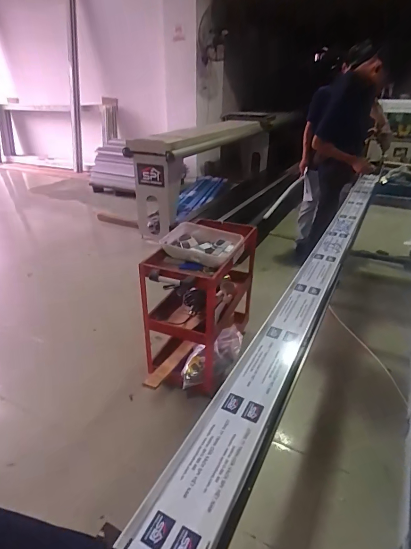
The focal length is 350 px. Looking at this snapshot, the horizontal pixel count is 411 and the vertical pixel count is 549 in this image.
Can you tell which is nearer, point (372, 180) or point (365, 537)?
point (365, 537)

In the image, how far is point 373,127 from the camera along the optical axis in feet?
8.238

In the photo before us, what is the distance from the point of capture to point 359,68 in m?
2.174

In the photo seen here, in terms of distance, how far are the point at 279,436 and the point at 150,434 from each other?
0.622m

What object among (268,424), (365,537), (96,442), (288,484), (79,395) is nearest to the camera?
(268,424)

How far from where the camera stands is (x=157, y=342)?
219.6cm

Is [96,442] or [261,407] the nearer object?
[261,407]

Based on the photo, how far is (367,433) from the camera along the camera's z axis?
1.591 m

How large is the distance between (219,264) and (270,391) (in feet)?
3.034

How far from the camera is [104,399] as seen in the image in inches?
73.35

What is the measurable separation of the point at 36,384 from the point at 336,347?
1.800 metres

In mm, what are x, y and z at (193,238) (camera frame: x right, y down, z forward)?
(-63, -179, 1751)

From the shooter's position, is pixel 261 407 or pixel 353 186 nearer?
pixel 261 407

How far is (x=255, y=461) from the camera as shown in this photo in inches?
21.99

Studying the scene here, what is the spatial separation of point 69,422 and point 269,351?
146.4cm

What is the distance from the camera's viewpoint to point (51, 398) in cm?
193.3

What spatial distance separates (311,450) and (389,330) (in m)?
0.966

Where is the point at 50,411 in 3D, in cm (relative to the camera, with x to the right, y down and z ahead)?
(-85.4, 75.3, 187.6)

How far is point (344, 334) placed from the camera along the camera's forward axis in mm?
2176

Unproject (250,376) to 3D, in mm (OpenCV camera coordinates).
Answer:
(92, 212, 716)

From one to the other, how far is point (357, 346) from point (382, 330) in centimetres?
24.4

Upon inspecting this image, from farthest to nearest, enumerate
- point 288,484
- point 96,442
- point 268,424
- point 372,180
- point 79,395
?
point 372,180 → point 79,395 → point 96,442 → point 288,484 → point 268,424

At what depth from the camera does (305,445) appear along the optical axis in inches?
62.59
